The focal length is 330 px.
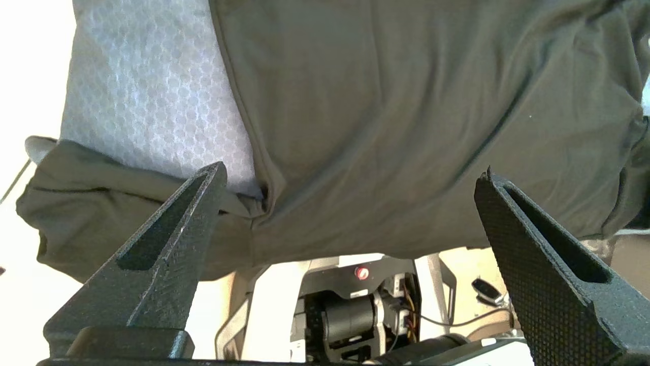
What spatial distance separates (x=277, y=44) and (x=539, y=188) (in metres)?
0.313

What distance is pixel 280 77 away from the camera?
0.714 feet

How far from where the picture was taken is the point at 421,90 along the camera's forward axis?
0.863ft

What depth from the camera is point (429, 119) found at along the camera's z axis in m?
0.271

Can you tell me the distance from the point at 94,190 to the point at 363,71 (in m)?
0.201

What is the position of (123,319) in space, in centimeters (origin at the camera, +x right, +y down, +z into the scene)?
(-4.0, 2.6, 6.5)

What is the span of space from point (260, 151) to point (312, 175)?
0.148 feet

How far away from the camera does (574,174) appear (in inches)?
14.57

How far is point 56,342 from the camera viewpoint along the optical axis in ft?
0.203

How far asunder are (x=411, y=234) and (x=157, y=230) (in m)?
0.272

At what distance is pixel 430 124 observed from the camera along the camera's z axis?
27.3 centimetres

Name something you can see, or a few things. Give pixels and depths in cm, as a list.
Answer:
- garment [407, 101]: 26.0 cm

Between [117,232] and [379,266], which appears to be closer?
[117,232]

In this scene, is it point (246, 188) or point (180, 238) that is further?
point (246, 188)

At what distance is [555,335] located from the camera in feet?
0.249

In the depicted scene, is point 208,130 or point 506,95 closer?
point 208,130

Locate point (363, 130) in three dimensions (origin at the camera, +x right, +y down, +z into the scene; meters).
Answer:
(0.029, -0.044, 0.250)

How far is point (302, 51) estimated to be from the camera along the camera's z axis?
220 millimetres
